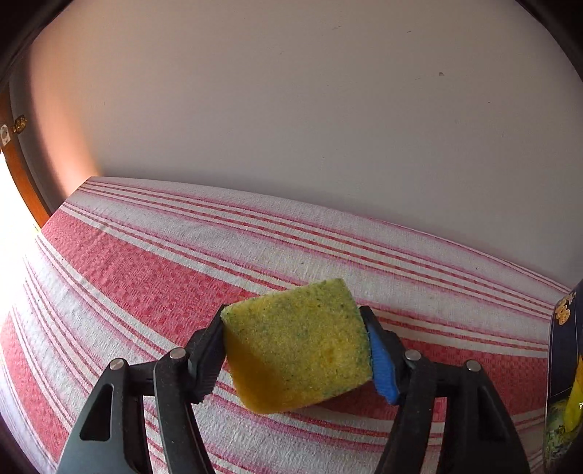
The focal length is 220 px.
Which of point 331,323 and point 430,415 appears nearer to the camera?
point 430,415

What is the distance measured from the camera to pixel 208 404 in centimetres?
11.3

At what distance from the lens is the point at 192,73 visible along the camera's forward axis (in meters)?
0.219

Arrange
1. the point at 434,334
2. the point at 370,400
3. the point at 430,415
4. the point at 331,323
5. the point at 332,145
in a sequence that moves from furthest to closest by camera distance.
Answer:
the point at 332,145 → the point at 434,334 → the point at 370,400 → the point at 331,323 → the point at 430,415

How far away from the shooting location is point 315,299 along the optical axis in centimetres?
10.2

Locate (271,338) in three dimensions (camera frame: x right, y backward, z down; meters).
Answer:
(-0.010, -0.092, 0.040)

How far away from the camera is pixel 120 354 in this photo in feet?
0.408

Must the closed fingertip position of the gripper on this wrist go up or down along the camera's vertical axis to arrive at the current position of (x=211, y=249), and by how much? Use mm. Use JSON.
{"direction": "up", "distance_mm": 31}

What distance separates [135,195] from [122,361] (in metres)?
0.299

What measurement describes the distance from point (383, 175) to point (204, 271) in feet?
0.733

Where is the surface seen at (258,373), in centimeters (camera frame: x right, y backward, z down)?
(-1.5, -8.5, 5.5)

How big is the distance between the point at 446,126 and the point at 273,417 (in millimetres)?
313

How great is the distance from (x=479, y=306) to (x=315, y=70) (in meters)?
0.304

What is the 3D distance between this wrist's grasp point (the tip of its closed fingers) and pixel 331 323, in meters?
0.038

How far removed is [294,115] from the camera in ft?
0.770

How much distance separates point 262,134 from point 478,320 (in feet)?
1.050

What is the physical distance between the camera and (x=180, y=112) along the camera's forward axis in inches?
10.29

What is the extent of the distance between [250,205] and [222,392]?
7.81 inches

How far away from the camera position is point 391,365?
0.068 m

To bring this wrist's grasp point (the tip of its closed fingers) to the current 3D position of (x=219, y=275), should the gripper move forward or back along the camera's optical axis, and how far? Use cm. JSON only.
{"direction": "forward", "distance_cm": 5.6}

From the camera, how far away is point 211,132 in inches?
10.79

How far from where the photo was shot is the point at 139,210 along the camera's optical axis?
0.813 feet

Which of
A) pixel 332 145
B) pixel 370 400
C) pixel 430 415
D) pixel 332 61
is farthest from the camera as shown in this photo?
pixel 332 145

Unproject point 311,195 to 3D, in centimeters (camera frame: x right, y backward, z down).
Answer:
(2.4, -29.8, -6.6)

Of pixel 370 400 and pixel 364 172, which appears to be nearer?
pixel 370 400

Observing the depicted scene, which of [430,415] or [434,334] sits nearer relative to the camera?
[430,415]

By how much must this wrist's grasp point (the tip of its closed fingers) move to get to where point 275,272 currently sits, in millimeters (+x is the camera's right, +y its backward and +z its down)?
(-15, -62, -11)
